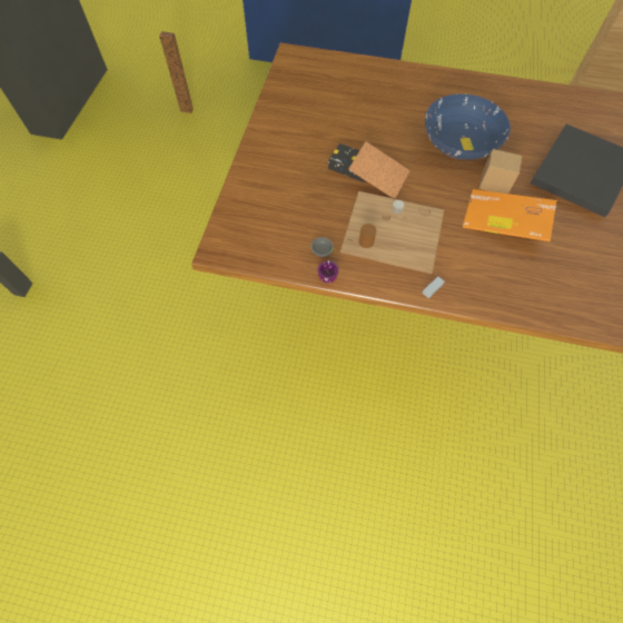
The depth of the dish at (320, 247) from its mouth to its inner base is 1.2cm.
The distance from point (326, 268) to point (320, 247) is 6.0cm.
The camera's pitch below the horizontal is 62°.
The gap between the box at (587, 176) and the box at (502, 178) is 5.1cm.
